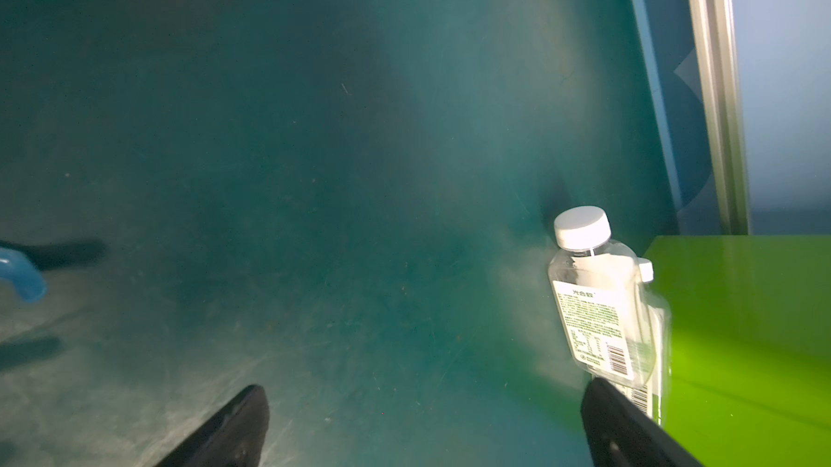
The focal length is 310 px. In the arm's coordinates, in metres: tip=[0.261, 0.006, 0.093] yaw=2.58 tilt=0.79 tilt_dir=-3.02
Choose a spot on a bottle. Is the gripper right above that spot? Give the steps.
Bottle: pixel (594, 268)
Spot straight below the gripper: (317, 319)
Offset right in the image: about 0.217 m
Offset up in the image: about 0.005 m
Image right, in the arm's axes = (cos(yaw), sin(yaw)) = (cos(2.58), sin(2.58)) = (-0.846, 0.533)
Image up, in the arm's axes = (-sin(yaw), cos(yaw)) = (-0.533, -0.846)
Move = offset right * image right + offset up * image up = 0.217 * (-0.846, 0.533) + 0.005 * (-0.533, -0.846) = (-0.186, 0.111) m
Goal = tip + move = (0.261, 0.006) + (-0.186, 0.111) = (0.075, 0.117) m
Length of the move = sqrt((-0.186)^2 + 0.111^2) = 0.217 m
Lined up (within 0.02 m)? 0.217 >= 0.02, so no
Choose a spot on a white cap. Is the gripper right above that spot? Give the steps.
White cap: pixel (581, 224)
Spot straight below the gripper: (317, 319)
Offset right in the image: about 0.207 m
Offset up in the image: about 0.041 m
Image right, in the arm's axes = (cos(yaw), sin(yaw)) = (cos(2.58), sin(2.58)) = (-0.846, 0.533)
Image up, in the arm's axes = (-sin(yaw), cos(yaw)) = (-0.533, -0.846)
Move = offset right * image right + offset up * image up = 0.207 * (-0.846, 0.533) + 0.041 * (-0.533, -0.846) = (-0.197, 0.076) m
Goal = tip + move = (0.261, 0.006) + (-0.197, 0.076) = (0.064, 0.082) m
Length of the move = sqrt((-0.197)^2 + 0.076^2) = 0.211 m
Lined up (within 0.02 m)? 0.211 >= 0.02, so no
